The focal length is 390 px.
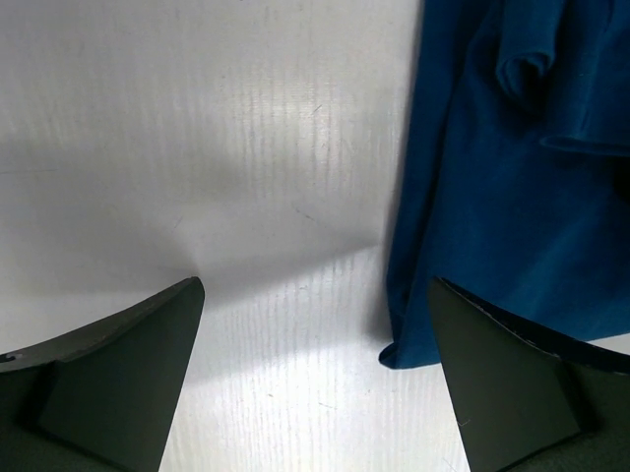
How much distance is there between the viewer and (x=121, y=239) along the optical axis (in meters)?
0.140

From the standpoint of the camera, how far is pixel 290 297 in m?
0.168

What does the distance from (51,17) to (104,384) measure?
10.4 cm

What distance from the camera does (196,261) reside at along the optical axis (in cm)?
15.1

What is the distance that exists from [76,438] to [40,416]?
0.013m

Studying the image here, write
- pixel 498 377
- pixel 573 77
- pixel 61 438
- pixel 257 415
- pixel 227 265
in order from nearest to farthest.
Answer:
pixel 61 438 → pixel 498 377 → pixel 573 77 → pixel 227 265 → pixel 257 415

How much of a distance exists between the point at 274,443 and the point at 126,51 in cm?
18.0

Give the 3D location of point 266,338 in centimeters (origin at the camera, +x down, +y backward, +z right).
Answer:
(4.3, -17.1, -1.9)

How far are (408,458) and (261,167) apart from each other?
0.626 ft

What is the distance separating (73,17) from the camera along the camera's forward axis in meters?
0.115

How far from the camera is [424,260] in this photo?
0.523 ft

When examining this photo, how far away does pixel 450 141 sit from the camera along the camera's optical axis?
147 millimetres

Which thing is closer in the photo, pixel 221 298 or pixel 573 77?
pixel 573 77

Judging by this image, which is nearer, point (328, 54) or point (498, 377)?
point (498, 377)

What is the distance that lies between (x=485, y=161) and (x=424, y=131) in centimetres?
2.6

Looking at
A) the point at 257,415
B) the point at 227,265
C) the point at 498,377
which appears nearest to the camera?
the point at 498,377

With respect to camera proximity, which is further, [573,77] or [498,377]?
[573,77]

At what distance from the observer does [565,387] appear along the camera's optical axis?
0.221 ft

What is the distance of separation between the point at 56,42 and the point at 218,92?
1.86 inches

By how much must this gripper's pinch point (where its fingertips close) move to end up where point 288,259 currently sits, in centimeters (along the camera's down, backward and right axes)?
(-0.9, -1.2, -0.7)

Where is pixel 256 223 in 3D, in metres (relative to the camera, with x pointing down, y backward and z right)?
(-0.006, -0.152, -0.021)

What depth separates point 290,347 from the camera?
0.579 feet

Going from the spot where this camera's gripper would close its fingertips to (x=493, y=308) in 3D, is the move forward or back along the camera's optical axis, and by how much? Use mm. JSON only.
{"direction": "back", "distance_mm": 40}

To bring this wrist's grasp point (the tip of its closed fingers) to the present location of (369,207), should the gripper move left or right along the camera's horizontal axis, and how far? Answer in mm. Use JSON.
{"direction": "right", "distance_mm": 26}

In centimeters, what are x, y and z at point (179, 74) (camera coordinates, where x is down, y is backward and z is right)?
(-5.4, -12.7, -4.2)

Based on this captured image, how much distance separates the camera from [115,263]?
0.142 meters

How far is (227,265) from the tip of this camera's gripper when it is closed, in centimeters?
3.2
